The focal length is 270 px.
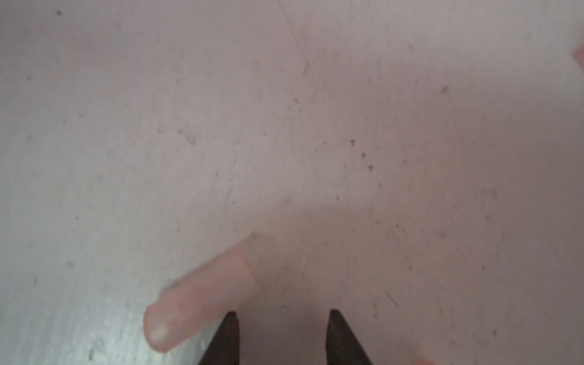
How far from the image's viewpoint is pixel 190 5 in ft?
0.350

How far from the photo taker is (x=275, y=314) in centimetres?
10.5

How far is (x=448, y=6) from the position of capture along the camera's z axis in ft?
0.396

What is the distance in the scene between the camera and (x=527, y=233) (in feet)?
0.386

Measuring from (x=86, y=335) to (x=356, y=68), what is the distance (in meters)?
0.140

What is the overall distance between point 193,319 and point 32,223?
6.7 cm

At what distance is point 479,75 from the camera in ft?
0.394

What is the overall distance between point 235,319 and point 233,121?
6.6 centimetres

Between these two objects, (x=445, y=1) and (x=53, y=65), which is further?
(x=445, y=1)

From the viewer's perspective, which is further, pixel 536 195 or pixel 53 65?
pixel 536 195

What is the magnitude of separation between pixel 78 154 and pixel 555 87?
0.658 ft

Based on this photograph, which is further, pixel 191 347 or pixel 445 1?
pixel 445 1

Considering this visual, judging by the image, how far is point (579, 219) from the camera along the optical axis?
12.1 centimetres

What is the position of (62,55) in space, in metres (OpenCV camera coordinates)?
(-0.089, -0.046, 0.100)

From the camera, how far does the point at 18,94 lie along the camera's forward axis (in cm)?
9.7

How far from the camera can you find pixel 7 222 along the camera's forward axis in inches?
3.71

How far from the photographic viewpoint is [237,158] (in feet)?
0.345

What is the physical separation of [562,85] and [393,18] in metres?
0.081

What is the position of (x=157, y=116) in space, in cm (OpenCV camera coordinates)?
(-5.2, -2.4, 10.2)

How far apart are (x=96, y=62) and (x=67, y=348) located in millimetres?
98

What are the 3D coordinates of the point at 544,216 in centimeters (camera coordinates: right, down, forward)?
(10.6, 1.3, 11.9)
